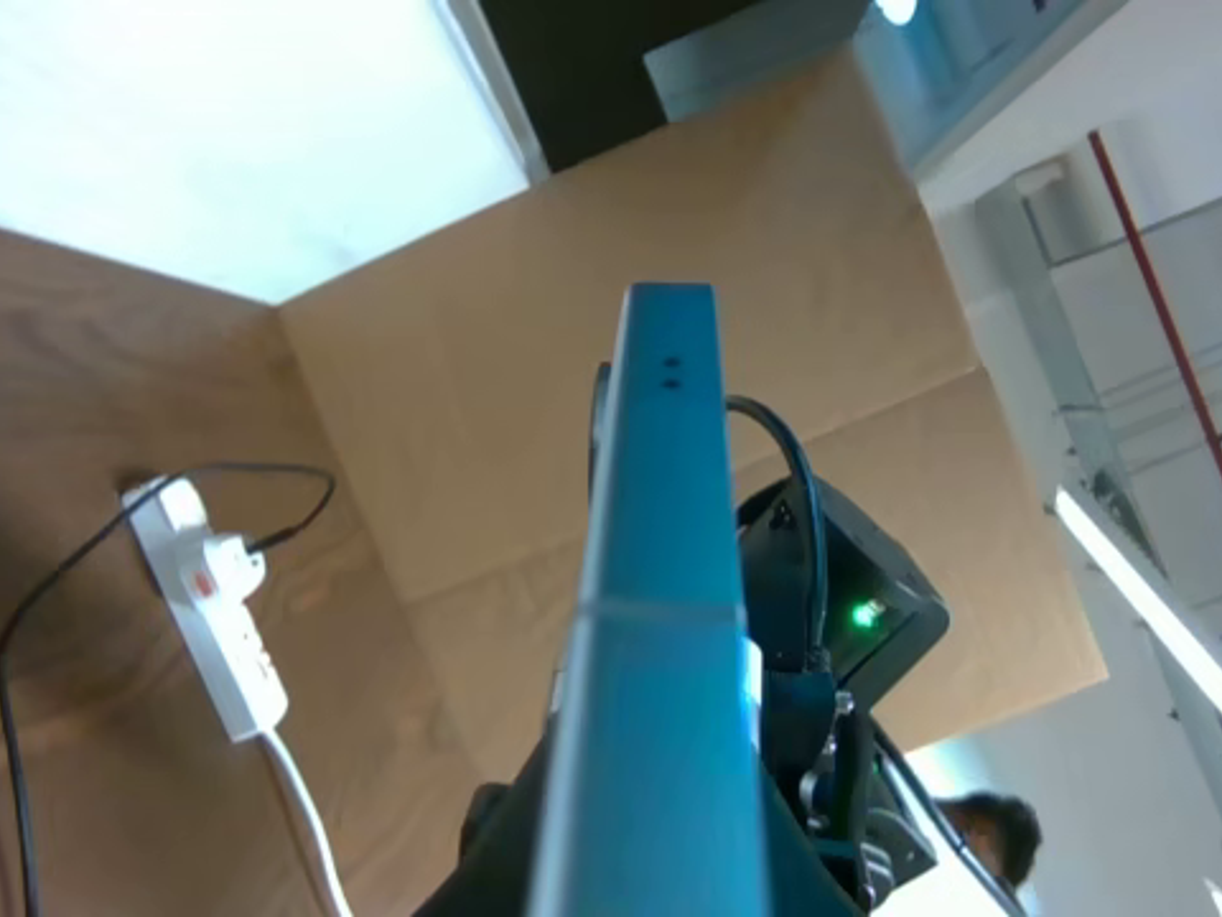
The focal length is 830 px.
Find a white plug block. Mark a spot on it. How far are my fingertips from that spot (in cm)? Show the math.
Where the fingertips would meet: pixel (627, 753), depth ≈ 9.5 cm
White plug block: pixel (207, 569), depth ≈ 59.0 cm
Ahead = object depth - fingertip depth = 59.0 - 9.5 = 49.5 cm
Right of the fingertips ≈ -30.6 cm
Down from the fingertips ≈ 4.4 cm
Distance = √(ahead² + right² + down²) = √(49.5² + (-30.6)² + 4.4²) = 58.4 cm
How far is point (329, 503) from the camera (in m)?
0.97
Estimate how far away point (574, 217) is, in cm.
100.0
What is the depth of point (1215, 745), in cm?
345.2
